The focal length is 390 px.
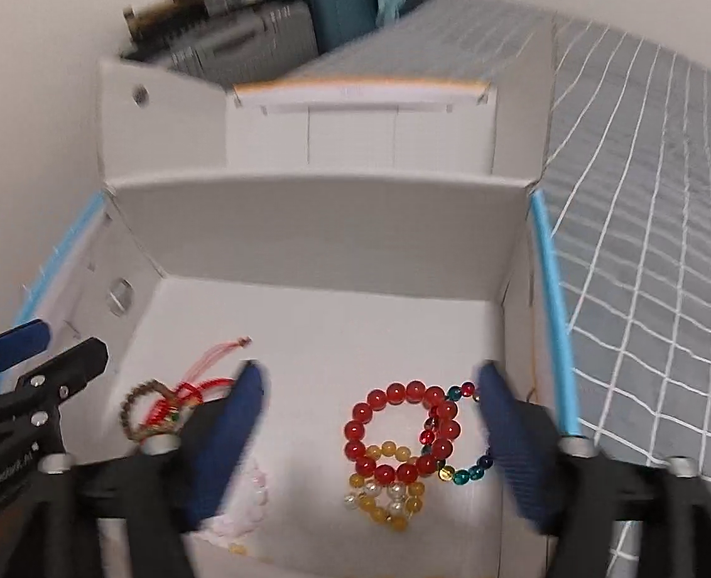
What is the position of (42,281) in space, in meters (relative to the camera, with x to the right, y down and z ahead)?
(-0.233, -0.002, 0.218)

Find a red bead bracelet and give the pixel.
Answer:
(402, 431)

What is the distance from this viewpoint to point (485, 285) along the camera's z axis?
290 mm

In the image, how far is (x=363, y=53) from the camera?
0.762m

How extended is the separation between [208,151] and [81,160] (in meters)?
0.573

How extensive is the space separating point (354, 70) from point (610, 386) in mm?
730

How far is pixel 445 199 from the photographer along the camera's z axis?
23.4 cm

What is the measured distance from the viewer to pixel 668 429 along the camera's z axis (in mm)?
207

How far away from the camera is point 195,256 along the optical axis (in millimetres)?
329

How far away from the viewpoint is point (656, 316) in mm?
272

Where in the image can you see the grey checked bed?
(710,252)

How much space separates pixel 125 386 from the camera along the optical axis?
0.295 meters

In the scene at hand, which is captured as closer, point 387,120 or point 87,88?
point 387,120

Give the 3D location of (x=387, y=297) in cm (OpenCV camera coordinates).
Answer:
(2.6, 0.7, 32.2)

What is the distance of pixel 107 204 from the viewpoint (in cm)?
27.8

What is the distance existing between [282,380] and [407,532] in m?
0.144

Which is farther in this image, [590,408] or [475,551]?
[590,408]

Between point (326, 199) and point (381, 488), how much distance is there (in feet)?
0.636

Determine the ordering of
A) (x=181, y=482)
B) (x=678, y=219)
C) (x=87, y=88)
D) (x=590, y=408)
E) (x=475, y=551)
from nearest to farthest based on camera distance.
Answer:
1. (x=181, y=482)
2. (x=475, y=551)
3. (x=590, y=408)
4. (x=678, y=219)
5. (x=87, y=88)
